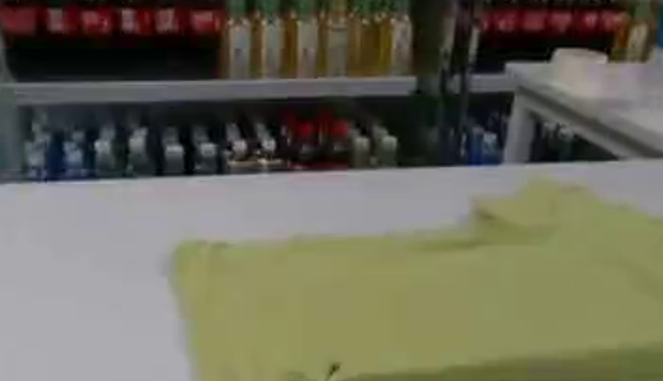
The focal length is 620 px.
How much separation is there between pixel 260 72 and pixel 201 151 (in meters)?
0.214

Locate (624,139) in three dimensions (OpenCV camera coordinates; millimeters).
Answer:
(465, -78, 1033)

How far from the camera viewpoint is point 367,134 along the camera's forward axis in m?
1.588

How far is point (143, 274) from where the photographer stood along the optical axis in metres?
0.466

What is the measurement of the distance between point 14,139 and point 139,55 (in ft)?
1.075

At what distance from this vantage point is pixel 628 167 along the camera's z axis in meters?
0.770

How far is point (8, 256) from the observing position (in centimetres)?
48.0

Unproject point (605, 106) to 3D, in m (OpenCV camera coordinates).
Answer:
(0.443, -0.134, 1.054)

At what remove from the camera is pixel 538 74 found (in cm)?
125.3

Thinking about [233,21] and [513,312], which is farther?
[233,21]

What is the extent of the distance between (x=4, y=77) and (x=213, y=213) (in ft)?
2.893

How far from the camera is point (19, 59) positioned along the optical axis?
1.239m

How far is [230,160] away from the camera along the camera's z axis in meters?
1.392

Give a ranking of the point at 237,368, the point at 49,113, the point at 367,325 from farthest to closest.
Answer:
1. the point at 49,113
2. the point at 367,325
3. the point at 237,368

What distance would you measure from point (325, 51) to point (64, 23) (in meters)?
0.534

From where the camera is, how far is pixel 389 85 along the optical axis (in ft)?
4.645

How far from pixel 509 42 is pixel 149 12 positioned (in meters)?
0.818

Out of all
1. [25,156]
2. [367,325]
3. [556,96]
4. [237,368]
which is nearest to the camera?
[237,368]

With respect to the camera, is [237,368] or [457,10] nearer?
[237,368]

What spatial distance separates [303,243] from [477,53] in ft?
3.569

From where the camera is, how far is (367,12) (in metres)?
1.388

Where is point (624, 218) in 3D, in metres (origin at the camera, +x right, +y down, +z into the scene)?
(0.273, 0.028, 0.599)
